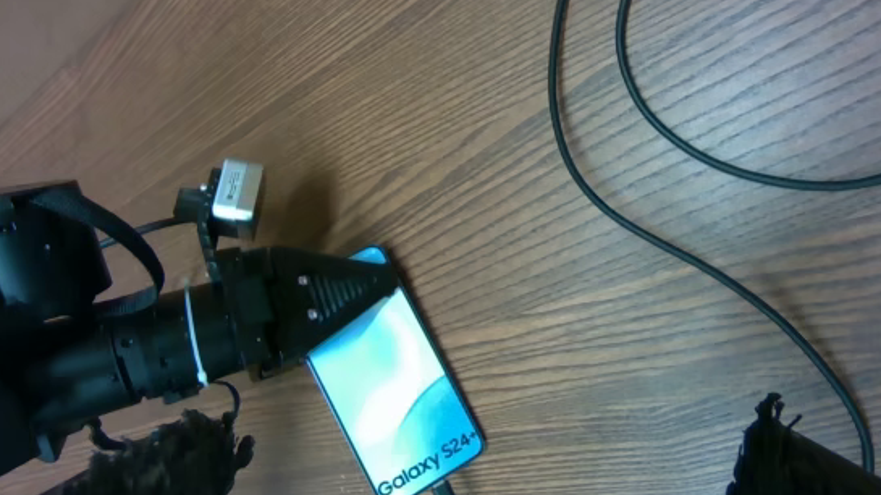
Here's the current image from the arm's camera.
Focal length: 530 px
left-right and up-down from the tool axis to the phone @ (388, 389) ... left 6.9 centimetres, then down 15.9 centimetres
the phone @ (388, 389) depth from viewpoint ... 35.3 centimetres
